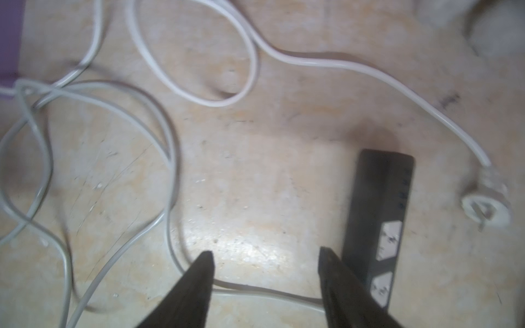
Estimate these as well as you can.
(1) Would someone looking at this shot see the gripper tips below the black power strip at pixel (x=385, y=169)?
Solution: Yes.
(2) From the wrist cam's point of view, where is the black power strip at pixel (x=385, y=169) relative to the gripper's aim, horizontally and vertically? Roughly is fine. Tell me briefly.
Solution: Shift 12 cm to the right and 0 cm up.
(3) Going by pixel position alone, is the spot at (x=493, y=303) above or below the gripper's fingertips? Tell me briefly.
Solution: In the photo, the spot at (x=493, y=303) is below the gripper's fingertips.
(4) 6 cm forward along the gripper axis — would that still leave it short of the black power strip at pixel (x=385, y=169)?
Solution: yes
